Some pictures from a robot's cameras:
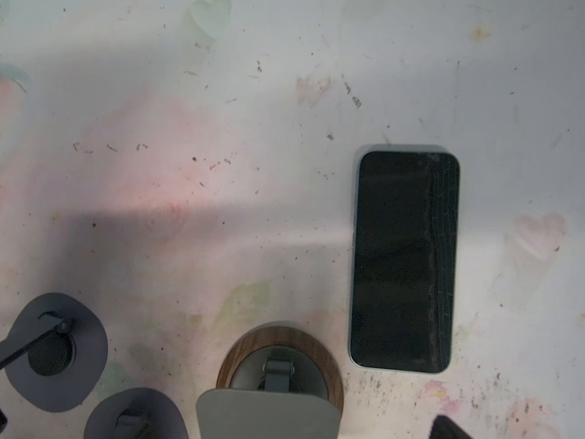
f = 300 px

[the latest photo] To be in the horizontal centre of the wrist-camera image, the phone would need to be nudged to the left.
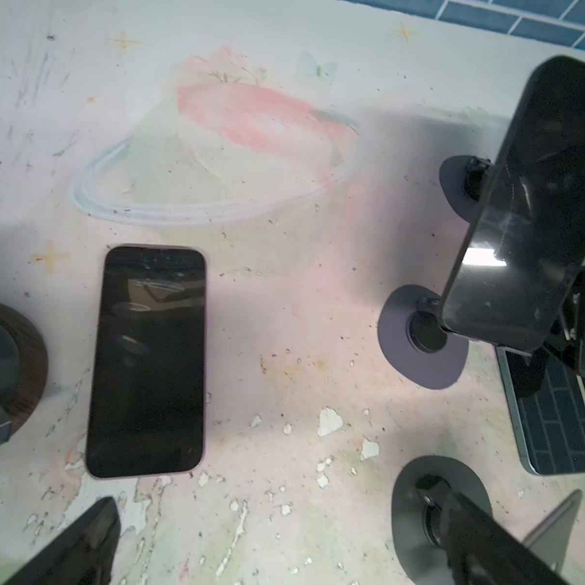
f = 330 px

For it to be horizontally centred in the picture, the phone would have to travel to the right.
